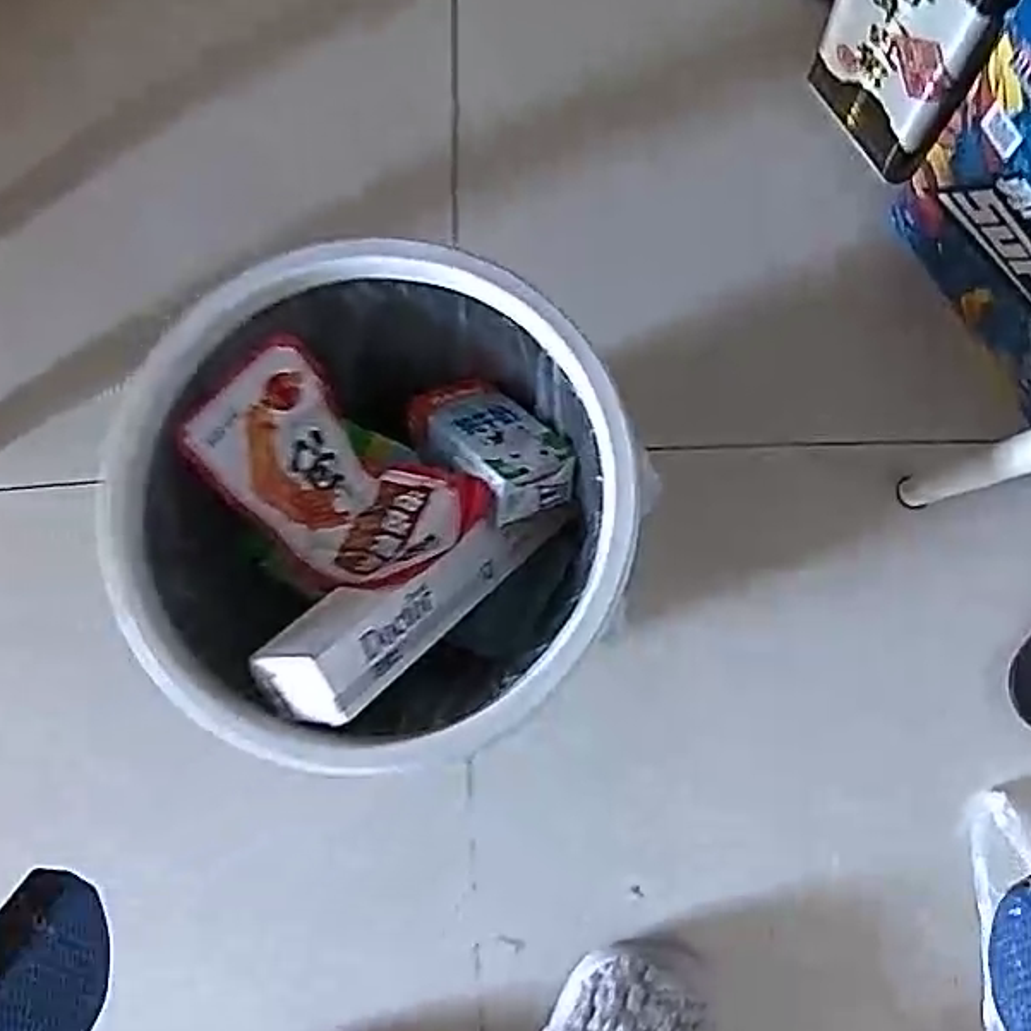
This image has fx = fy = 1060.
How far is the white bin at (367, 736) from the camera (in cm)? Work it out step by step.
Physical size ~ 25.2 cm
Edge pixels: (185, 713), (545, 298)
Size in pixels = sqrt((545 - 185)**2 + (713 - 298)**2) = 549 px
Distance = focal length * physical size / size in pixels = 1060 * 25.2 / 549 = 48.7 cm
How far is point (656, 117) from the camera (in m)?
0.78
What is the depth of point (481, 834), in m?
0.72
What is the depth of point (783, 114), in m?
0.78
